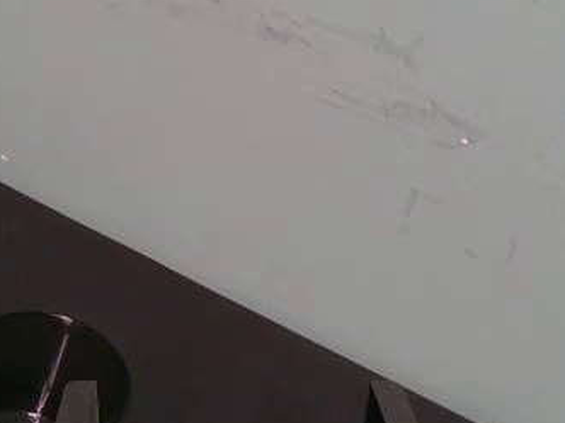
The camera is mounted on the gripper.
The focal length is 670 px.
From where this photo was taken, how far away is the surface at (239, 141) in m? No need to be exact. Answer in JSON.
=> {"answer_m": 0.41}
What is the depth value of the surface at (222, 150) in m? No need to be exact. Answer in JSON.
=> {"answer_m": 0.42}
Tell me how far into the scene the surface at (375, 26) sits, measured from the camera. In m, please. No need to be exact. Answer in JSON.
=> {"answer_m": 0.37}
